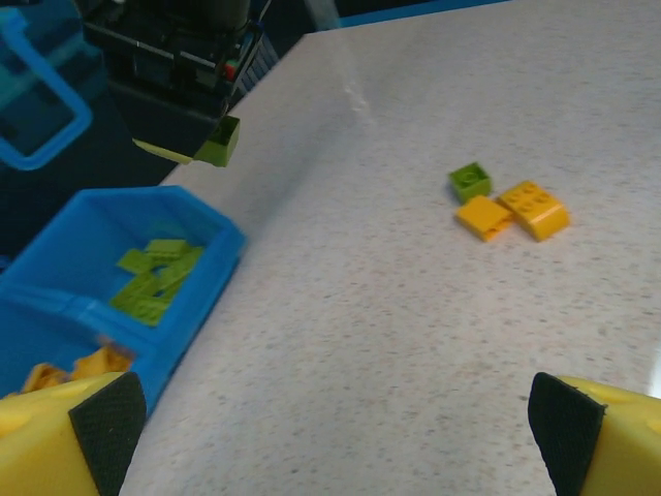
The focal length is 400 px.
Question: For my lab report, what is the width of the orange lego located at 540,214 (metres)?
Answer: 0.035 metres

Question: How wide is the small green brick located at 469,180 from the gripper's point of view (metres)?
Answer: 0.037 metres

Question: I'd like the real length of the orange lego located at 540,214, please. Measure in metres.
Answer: 0.053 metres

